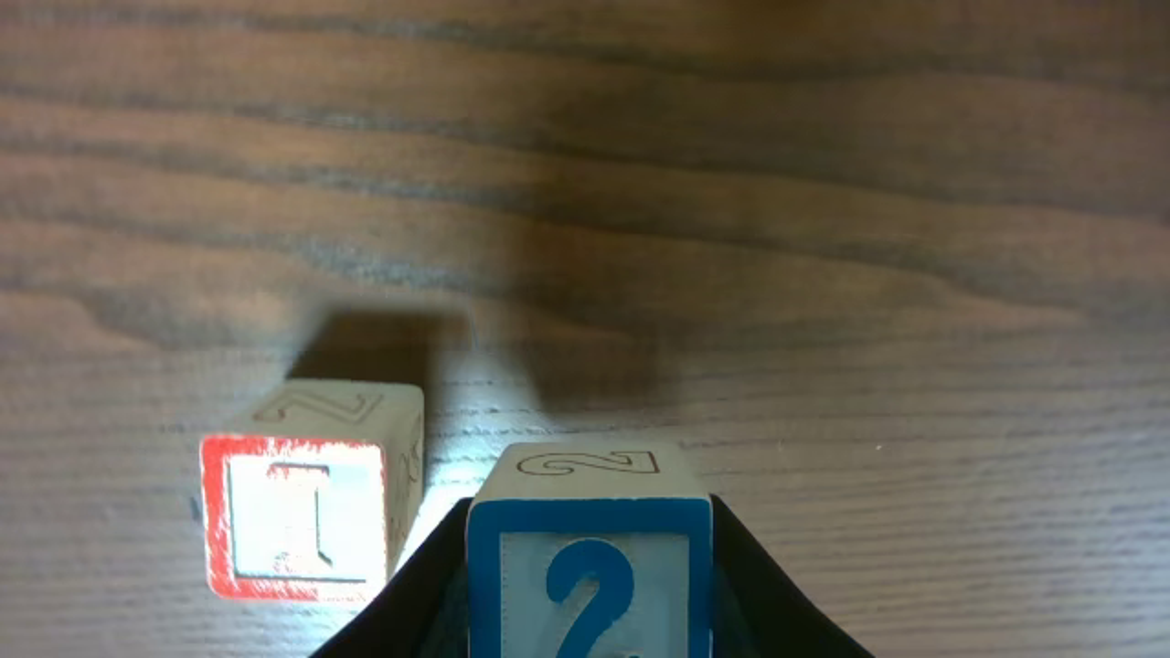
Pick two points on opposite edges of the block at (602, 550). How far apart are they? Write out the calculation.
True span ≈ 3.1 cm
Endpoints: (467, 550), (712, 550)
Apparent span = 712 − 467 = 245 px
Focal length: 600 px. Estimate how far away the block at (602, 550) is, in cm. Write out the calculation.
Depth = focal length × true span ÷ apparent span = 600 × 3.1 ÷ 245 = 7.6 cm
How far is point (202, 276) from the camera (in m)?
0.12
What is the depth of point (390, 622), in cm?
6.1
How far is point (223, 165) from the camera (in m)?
0.11
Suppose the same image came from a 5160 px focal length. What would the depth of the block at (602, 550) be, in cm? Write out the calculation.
Depth = focal length × true span ÷ apparent span = 5160 × 3.1 ÷ 245 = 65.3 cm
